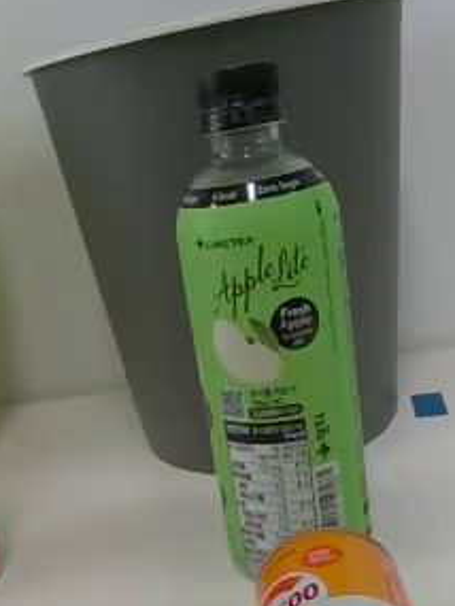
Query: In the actual world, the green bottle at <275, 339> is how far from the spot at pixel <345, 118>?
Result: 0.149 m or so.
Query: How far is the spot at pixel <424, 558> away from the gray bin at <130, 192>?
Result: I'd say 0.221 m.
Query: dist the spot at pixel <326, 313> to the spot at pixel <145, 375>?
Result: roughly 0.178 m
Query: What's the distance to the green bottle at <275, 339> from the camera position?
Result: The depth is 0.316 m.
Query: Which is farther away in this picture, the spot at pixel <424, 558> or the gray bin at <130, 192>?
Result: The gray bin at <130, 192> lies farther out.
Query: Need depth of the spot at pixel <18, 247> from the camera.
Result: Estimated at 0.616 m.
Query: Could you check which is nearer to the camera, the spot at pixel <326, 313> or the spot at pixel <349, 15>?
Result: The spot at pixel <326, 313>, I think.
Query: The spot at pixel <145, 375> closer than 0.19 m to the lens? Reply YES or NO.
Result: NO
